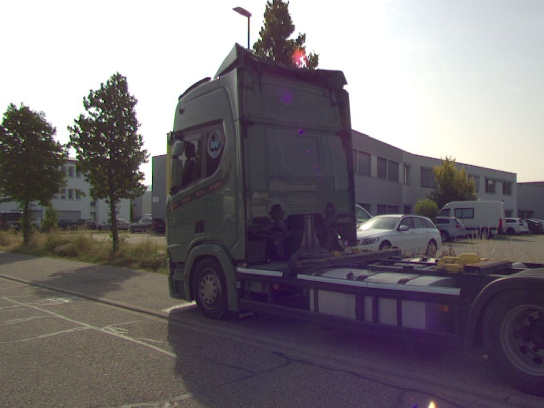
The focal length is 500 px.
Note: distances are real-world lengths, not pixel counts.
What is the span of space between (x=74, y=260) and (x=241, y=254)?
510 inches

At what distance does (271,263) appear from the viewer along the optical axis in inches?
276

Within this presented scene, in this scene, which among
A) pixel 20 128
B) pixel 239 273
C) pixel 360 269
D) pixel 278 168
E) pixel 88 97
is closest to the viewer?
pixel 360 269

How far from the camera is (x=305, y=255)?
8.32m

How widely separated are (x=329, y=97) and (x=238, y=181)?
253cm

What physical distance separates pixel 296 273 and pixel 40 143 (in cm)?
1990

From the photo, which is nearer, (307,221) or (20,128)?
(307,221)

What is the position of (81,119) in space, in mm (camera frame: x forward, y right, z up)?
(17081, -6110, 2662)

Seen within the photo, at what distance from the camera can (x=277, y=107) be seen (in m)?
7.57

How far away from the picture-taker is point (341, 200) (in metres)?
8.34

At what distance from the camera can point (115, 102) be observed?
55.4 feet

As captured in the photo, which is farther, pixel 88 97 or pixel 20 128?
pixel 20 128

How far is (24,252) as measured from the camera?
69.7ft

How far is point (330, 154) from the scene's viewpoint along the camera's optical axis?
26.8 feet

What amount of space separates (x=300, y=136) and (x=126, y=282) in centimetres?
617

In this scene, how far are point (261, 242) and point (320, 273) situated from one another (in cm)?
121

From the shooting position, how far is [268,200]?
7.25m

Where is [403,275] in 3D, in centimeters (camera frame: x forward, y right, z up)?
(558, 149, -79)

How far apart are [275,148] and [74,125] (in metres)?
11.5

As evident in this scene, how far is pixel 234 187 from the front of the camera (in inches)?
278

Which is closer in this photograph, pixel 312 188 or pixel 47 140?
pixel 312 188

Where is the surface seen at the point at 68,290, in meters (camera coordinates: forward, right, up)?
(11.16, -4.25, -1.78)

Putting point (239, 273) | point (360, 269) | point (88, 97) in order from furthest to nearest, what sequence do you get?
1. point (88, 97)
2. point (239, 273)
3. point (360, 269)
